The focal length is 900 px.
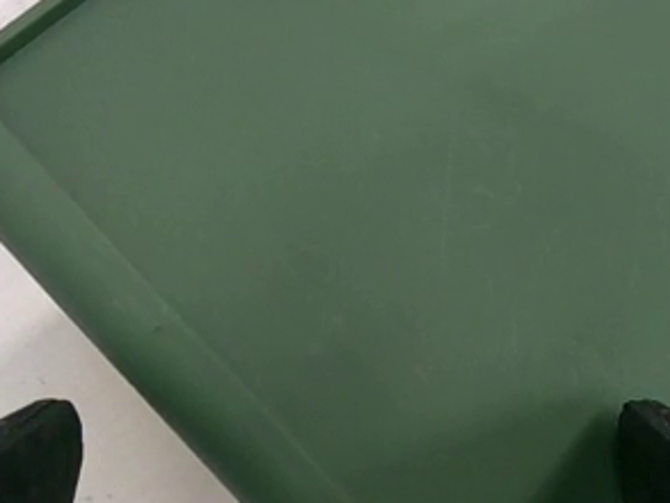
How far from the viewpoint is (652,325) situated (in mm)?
149

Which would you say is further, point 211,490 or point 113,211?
point 211,490

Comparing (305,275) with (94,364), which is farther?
(94,364)

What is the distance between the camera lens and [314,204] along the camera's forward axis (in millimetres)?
144

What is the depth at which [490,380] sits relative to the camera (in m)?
0.143

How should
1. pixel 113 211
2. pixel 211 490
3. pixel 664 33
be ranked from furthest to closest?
1. pixel 211 490
2. pixel 664 33
3. pixel 113 211

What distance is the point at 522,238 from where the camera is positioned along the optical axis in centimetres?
14.8

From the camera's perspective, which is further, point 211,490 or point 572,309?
point 211,490

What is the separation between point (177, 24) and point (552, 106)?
0.207 ft

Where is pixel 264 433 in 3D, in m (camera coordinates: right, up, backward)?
(-0.011, -0.028, -0.136)

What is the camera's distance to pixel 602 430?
14.4cm

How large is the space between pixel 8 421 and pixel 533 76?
101 mm

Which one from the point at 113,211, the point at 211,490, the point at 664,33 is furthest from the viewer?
the point at 211,490

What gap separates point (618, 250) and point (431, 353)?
0.124ft

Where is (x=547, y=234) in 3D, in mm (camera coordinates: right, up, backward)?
(36, 3, -149)

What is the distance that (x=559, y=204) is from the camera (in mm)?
150

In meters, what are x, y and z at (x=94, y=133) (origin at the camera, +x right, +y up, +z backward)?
(-0.036, 0.018, -0.140)

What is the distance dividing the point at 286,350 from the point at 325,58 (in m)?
0.048

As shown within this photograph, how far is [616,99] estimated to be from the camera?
155 millimetres

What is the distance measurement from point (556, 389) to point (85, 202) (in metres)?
0.080

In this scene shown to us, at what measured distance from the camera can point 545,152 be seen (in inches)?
5.96

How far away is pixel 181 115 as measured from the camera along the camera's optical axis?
142mm

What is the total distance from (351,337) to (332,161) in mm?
28
